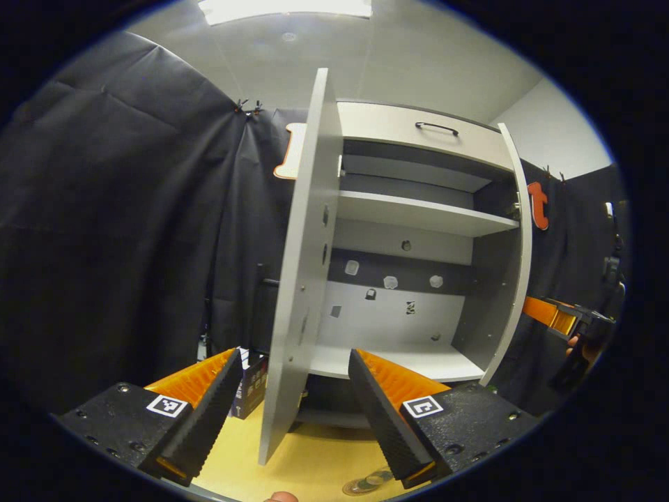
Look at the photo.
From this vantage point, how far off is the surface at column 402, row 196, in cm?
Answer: 70.2 centimetres
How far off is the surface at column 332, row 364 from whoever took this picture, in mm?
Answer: 465 millimetres
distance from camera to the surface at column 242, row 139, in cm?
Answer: 78.1 centimetres
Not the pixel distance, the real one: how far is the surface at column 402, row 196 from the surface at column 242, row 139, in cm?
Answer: 69.9 centimetres
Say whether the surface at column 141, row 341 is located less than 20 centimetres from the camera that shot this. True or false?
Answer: False
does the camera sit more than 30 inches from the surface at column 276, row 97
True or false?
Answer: True
